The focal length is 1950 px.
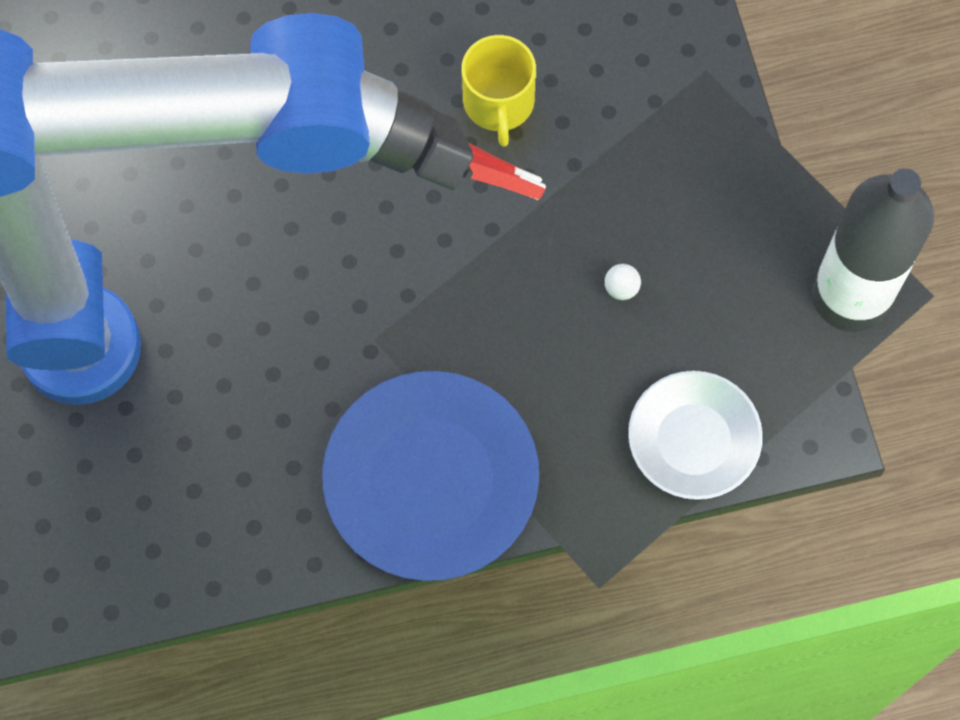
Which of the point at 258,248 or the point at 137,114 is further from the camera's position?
the point at 258,248

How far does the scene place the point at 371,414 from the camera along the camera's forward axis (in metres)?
2.142

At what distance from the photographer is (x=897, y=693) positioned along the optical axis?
231.4 centimetres

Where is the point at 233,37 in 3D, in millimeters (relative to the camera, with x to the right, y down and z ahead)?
(-291, -381, 2309)

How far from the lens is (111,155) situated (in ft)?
7.420

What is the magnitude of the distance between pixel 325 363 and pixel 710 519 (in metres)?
1.045

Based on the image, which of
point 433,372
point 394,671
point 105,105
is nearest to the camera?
point 105,105

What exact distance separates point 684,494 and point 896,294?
1.040 ft

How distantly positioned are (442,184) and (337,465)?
0.438 m

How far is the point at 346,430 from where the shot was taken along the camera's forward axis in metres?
2.132

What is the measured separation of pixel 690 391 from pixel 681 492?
0.119 meters

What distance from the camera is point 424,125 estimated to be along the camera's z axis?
1.788 metres

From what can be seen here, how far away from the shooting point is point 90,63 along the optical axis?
65.25 inches

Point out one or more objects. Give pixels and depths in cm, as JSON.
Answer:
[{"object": "plate", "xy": [430, 475], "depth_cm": 213.0}, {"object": "ball", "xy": [622, 281], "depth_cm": 216.4}]

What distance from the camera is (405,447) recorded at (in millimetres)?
2141

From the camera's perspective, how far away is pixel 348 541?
208.9 centimetres

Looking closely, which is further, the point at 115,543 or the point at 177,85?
the point at 115,543

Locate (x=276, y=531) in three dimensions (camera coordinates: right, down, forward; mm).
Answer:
(-220, 186, 2116)
